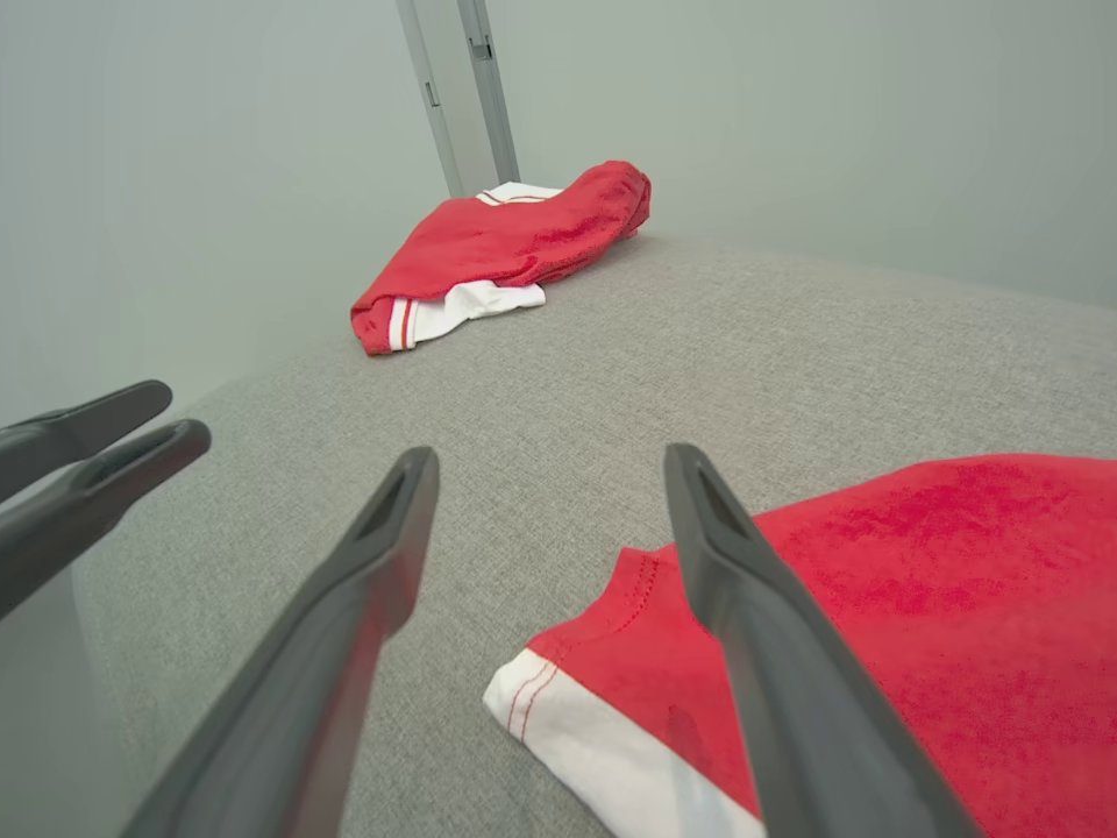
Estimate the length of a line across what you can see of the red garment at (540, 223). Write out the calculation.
Real size ≈ 23.2 cm
Opposite edges: (355, 303), (647, 178)
Size in pixels = √((647 - 355)² + (303 - 178)²) = 318 px
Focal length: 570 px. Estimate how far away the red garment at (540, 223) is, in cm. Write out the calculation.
Depth = focal length × real size / size in pixels = 570 × 23.2 / 318 = 41.6 cm
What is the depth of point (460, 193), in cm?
91.7
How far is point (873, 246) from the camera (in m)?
0.585
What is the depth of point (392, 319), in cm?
38.8
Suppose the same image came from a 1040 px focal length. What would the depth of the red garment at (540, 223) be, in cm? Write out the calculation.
Depth = focal length × real size / size in pixels = 1040 × 23.2 / 318 = 75.9 cm
